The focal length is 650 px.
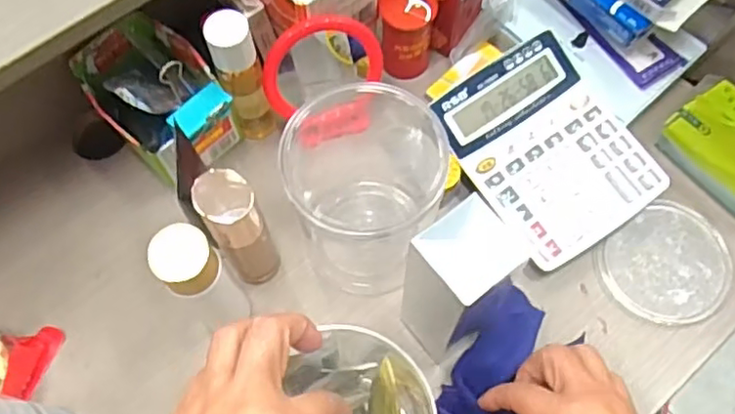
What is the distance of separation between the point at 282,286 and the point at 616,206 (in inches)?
11.36

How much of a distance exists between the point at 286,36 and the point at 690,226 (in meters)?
0.386

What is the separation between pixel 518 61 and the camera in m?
0.582

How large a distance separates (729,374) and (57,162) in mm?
1288

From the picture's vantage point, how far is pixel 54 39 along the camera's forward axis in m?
0.437

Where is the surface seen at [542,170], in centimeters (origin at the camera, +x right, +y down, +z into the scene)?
(15.0, -3.1, 56.0)

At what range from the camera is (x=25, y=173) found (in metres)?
0.599

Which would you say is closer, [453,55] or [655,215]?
[655,215]

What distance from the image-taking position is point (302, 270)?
1.833ft

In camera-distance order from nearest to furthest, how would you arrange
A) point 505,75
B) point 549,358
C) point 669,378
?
1. point 549,358
2. point 669,378
3. point 505,75

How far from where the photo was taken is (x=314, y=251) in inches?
22.26

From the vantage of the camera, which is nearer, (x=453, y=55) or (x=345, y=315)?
(x=345, y=315)

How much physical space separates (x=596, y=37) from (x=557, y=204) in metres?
0.185

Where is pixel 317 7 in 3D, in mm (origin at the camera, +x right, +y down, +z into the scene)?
(-40, -159, 521)

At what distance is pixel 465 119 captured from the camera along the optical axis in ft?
1.864

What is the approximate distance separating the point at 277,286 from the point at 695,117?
0.382 m

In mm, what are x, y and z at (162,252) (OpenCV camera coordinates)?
(-127, 28, 406)

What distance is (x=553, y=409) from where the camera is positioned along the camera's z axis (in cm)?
39.3

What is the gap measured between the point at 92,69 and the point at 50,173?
106mm

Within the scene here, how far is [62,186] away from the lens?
23.75 inches

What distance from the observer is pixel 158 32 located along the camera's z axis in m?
0.574

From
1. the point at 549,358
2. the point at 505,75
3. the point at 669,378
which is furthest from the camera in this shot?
the point at 505,75

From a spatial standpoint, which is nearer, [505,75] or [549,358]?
[549,358]
